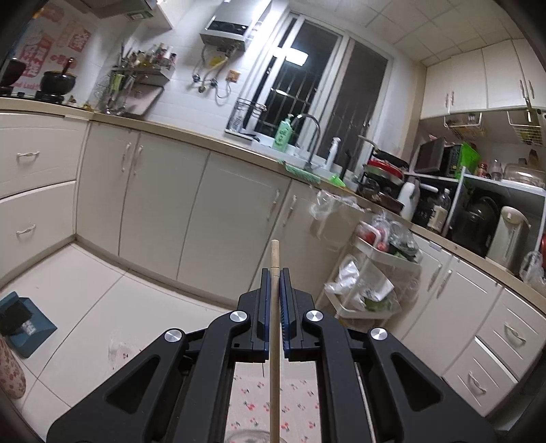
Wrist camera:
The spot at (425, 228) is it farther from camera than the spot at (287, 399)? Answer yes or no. yes
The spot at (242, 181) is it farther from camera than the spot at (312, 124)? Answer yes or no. no
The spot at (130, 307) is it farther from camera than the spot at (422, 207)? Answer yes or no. no
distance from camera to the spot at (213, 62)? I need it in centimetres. Close to 114.6 cm.
